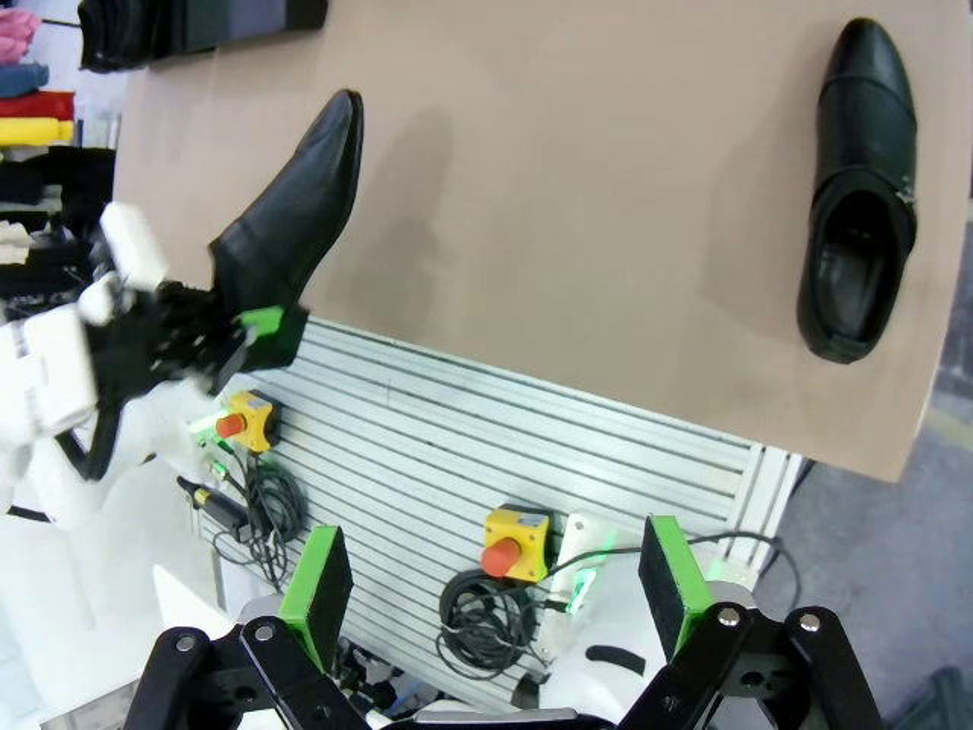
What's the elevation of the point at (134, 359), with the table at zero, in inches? about 11.3 in
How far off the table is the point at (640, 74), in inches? about 0.0 in
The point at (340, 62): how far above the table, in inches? about 0.0 in
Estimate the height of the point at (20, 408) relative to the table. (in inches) about 14.8 in
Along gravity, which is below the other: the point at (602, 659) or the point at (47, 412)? the point at (602, 659)
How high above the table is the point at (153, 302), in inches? about 10.4 in
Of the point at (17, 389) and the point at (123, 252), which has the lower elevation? the point at (123, 252)
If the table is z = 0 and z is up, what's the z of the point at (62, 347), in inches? about 13.6 in
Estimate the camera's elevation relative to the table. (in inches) about 18.3 in
